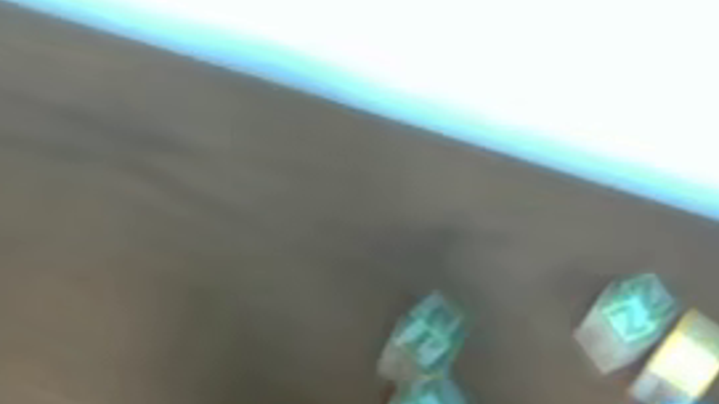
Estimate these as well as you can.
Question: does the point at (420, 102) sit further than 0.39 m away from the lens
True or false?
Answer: true

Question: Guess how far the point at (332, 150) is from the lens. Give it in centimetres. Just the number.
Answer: 57.9

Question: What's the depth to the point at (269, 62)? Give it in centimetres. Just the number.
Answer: 61.0

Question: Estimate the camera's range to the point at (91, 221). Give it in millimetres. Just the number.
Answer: 510

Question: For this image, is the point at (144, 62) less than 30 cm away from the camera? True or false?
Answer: false

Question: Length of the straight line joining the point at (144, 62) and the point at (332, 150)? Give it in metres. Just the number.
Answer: 0.149

